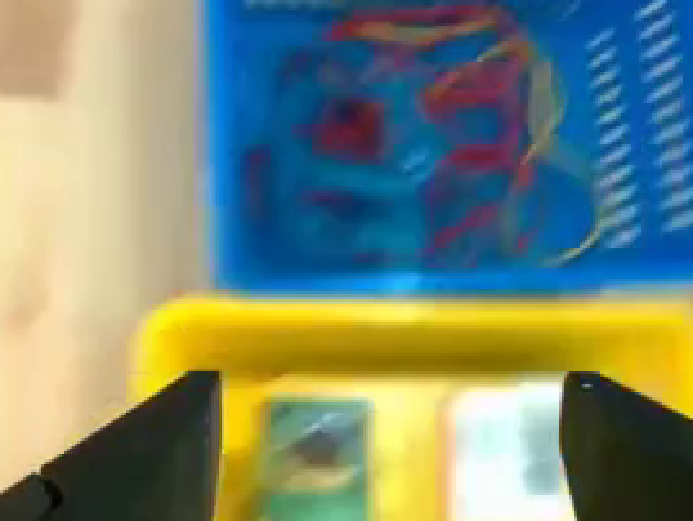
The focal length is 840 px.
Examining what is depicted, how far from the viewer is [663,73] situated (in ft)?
0.886

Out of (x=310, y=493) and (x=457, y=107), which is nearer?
(x=310, y=493)

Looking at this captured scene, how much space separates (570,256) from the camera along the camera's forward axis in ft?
0.951

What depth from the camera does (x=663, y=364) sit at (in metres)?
0.245

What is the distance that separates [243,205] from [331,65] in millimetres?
57

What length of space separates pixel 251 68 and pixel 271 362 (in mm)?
102

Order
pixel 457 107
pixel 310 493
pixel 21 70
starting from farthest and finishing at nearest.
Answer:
1. pixel 457 107
2. pixel 21 70
3. pixel 310 493

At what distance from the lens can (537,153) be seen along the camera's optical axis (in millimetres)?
293

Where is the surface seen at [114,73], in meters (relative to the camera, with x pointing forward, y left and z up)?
(0.266, 0.075, 0.060)

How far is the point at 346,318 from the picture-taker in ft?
0.697

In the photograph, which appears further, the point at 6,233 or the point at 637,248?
the point at 637,248

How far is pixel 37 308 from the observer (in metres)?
0.249

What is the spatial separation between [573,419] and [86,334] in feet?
0.604

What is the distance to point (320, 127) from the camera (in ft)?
0.901

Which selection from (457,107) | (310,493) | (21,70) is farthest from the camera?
(457,107)

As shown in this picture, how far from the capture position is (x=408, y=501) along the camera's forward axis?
0.241 m

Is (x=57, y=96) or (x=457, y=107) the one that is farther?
(x=457, y=107)

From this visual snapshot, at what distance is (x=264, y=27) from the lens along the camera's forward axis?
278 mm

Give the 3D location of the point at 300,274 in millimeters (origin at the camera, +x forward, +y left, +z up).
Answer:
(265, 15, -4)

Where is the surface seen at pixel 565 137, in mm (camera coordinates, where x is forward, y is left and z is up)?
(297, -77, 43)

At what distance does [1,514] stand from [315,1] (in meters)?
0.234

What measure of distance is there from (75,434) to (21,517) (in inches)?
7.49
